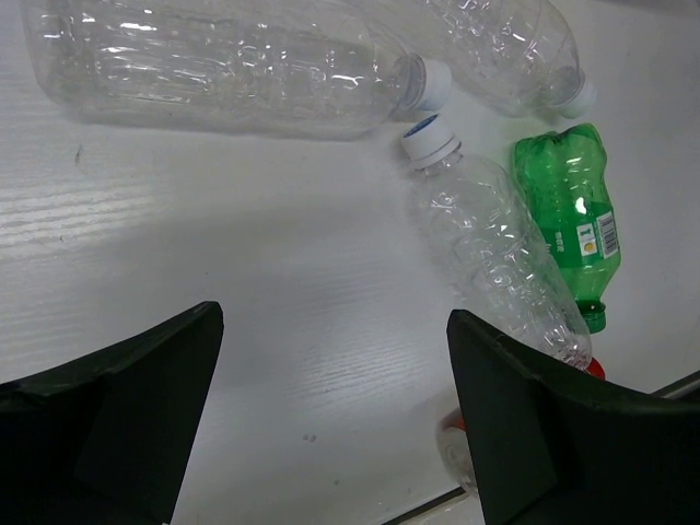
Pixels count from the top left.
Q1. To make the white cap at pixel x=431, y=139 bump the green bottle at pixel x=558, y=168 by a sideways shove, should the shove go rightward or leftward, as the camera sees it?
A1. rightward

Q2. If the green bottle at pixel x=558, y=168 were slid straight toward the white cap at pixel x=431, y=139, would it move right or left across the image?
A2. left

